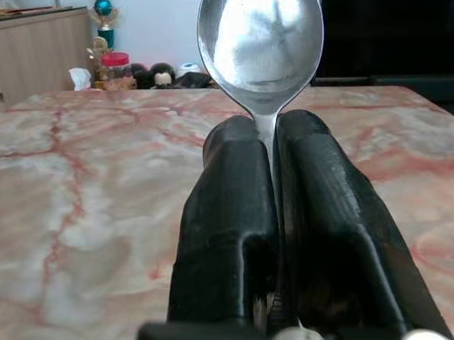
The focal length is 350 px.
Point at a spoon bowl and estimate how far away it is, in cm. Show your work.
Location: (260, 21)
Endpoints: (197, 21), (313, 75)
Apparent size = √((313 − 197)² + (75 − 21)²) = 128 px
Real size ≈ 4.1 cm
Depth = focal length × real size ÷ apparent size = 350 × 4.1 ÷ 128 = 11.2 cm
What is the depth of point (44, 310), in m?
0.27
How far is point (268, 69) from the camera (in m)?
0.11
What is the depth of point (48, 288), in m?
0.29
